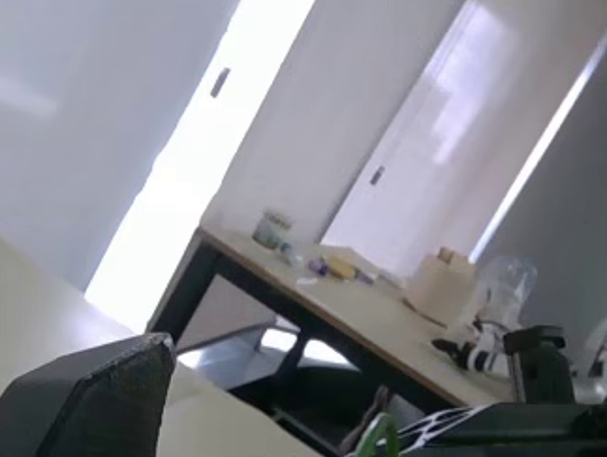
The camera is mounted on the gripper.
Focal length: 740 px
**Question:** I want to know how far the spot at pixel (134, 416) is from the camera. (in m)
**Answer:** The spot at pixel (134, 416) has a depth from the camera of 0.086 m.

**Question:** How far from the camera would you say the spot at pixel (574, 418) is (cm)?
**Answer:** Seen from the camera, the spot at pixel (574, 418) lies at a depth of 13.2 cm.

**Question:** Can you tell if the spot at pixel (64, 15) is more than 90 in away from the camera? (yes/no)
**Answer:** no

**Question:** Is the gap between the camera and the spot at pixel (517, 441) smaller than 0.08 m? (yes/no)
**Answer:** no

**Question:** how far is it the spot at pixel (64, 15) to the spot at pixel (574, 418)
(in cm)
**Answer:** The spot at pixel (64, 15) and the spot at pixel (574, 418) are 109.6 cm apart.

